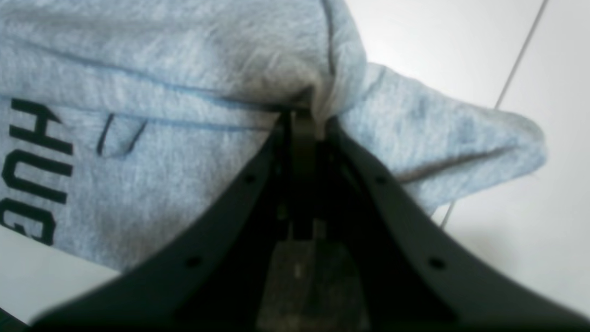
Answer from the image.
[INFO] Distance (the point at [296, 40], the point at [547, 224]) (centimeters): 13.9
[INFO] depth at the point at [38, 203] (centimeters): 15.5
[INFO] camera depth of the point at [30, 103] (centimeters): 14.7
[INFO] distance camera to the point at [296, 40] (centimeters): 12.0
